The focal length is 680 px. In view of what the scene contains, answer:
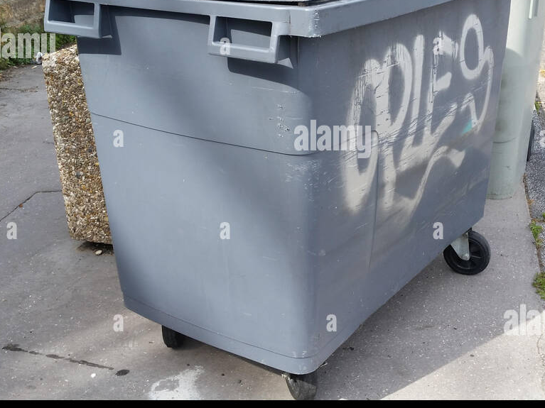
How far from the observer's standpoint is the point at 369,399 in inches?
96.6

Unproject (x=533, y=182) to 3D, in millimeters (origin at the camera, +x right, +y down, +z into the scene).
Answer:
(1560, -126, 3982)

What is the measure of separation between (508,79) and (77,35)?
88.6 inches

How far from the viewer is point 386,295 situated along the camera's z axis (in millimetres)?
2612

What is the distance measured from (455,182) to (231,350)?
1.17 meters

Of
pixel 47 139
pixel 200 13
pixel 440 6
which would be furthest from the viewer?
pixel 47 139

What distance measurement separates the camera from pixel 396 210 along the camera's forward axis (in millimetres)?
2483

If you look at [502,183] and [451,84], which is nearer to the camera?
[451,84]

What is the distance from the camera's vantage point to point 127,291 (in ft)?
8.83

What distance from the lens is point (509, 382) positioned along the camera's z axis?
2468 millimetres

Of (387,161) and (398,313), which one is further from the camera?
(398,313)

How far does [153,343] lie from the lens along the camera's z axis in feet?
9.32

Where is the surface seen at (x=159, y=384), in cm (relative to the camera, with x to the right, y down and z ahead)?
(-41, 66, 258)

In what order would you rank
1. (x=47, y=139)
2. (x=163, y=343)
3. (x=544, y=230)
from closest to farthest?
(x=163, y=343) → (x=544, y=230) → (x=47, y=139)

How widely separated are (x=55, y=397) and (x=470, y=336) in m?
1.59

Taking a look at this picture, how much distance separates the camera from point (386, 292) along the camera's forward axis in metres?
2.61

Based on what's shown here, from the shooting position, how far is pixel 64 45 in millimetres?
7183

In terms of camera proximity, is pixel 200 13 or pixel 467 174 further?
pixel 467 174

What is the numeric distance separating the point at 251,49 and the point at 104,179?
0.93 meters

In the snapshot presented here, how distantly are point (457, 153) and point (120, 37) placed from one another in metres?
1.42

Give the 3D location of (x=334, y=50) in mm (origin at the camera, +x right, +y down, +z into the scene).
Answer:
(181, -451, 1979)

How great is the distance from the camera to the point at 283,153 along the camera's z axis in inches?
79.4
